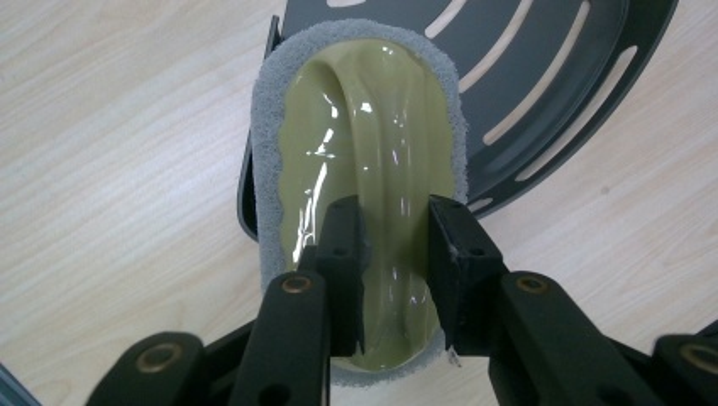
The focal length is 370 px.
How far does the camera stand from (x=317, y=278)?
73 millimetres

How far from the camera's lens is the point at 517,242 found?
0.27 m

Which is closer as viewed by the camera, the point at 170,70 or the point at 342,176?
the point at 342,176

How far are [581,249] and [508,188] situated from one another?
0.309 ft

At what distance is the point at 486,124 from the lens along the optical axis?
0.827 ft

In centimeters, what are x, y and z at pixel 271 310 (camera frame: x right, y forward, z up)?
(-1.5, 6.4, -1.9)

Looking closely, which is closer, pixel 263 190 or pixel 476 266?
pixel 476 266

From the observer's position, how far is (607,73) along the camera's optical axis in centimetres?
24.9

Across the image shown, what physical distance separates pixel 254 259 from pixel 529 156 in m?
0.20

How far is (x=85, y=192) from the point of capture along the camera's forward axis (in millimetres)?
226

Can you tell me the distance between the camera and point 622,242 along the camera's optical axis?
0.920 ft

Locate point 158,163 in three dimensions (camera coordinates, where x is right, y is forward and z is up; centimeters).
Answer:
(-12.6, 22.9, 2.5)

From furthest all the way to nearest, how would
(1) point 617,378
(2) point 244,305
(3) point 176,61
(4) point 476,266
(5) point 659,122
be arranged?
(5) point 659,122 → (2) point 244,305 → (3) point 176,61 → (4) point 476,266 → (1) point 617,378

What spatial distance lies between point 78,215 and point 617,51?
369 millimetres

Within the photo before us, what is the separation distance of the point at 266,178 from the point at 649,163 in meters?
0.29

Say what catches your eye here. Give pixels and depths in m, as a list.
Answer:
- scrubber (373, 170): 0.096 m

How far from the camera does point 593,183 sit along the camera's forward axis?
0.886ft

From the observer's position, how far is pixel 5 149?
21.8 centimetres
